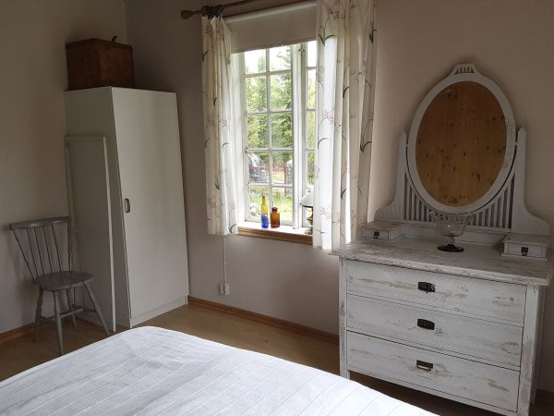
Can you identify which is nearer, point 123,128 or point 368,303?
point 368,303

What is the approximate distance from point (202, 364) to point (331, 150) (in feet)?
5.46

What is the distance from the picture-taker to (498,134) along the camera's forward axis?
2271 mm

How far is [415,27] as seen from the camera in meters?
2.46

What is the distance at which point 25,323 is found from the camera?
3223 mm

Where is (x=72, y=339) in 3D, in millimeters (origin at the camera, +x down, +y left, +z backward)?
(924, 1437, -3142)

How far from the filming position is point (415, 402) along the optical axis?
7.65 ft

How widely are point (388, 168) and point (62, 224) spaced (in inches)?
94.5

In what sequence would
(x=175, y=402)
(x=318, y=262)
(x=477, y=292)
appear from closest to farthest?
(x=175, y=402) → (x=477, y=292) → (x=318, y=262)

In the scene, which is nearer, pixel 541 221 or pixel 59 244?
pixel 541 221

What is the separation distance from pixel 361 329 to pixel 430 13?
171cm

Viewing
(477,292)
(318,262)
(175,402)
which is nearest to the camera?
(175,402)

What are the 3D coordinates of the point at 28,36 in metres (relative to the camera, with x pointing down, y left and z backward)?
(-1.19, 1.73, -3.10)

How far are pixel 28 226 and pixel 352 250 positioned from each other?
2.24 meters

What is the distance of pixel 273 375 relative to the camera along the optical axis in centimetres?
133

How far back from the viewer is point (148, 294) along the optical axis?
3.37m

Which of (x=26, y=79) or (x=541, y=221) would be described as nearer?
(x=541, y=221)

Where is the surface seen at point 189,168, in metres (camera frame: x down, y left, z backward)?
(-0.31, 0.69, -3.56)

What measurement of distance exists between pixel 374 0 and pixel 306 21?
477mm

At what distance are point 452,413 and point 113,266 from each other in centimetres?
234

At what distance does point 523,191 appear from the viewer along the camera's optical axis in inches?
88.3

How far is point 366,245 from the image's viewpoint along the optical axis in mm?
2368

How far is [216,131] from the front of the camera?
3167mm
